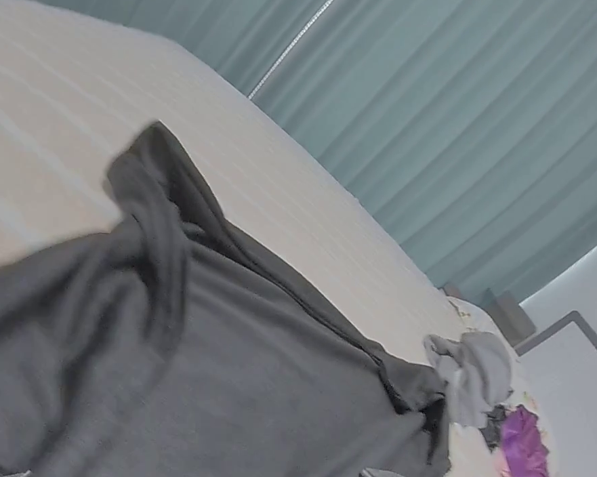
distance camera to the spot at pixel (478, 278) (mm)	1825
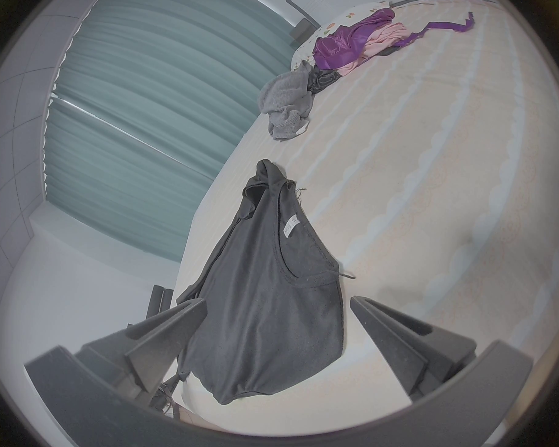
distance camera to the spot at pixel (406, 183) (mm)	126
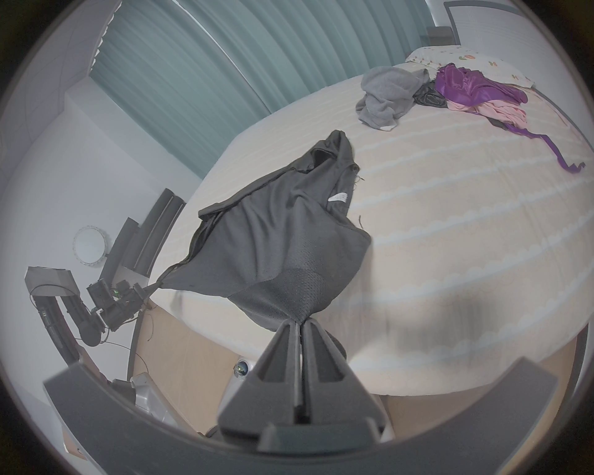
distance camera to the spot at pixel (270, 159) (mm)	524
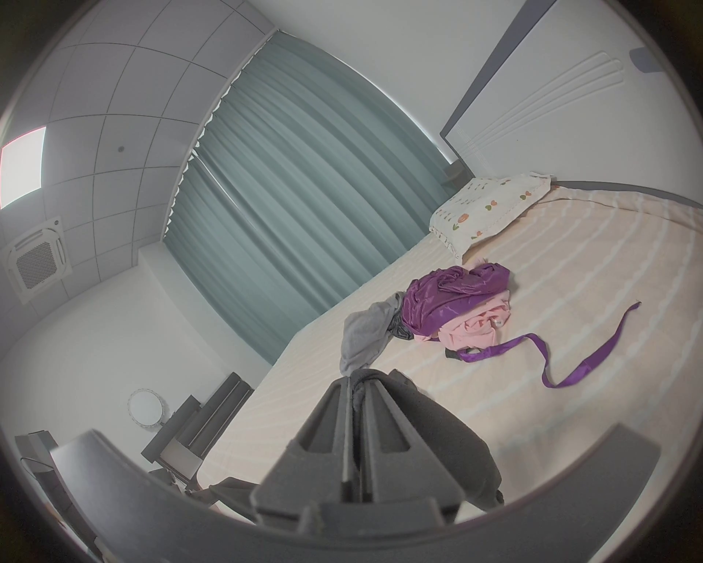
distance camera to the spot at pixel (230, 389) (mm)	2049
